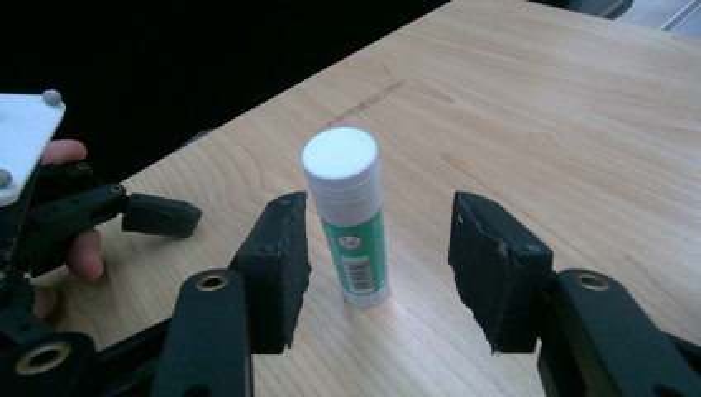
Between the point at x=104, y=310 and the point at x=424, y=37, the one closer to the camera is the point at x=104, y=310.
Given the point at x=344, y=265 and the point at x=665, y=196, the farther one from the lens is the point at x=665, y=196.
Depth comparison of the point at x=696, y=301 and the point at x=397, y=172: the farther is the point at x=397, y=172.
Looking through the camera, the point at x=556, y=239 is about 19 cm away.
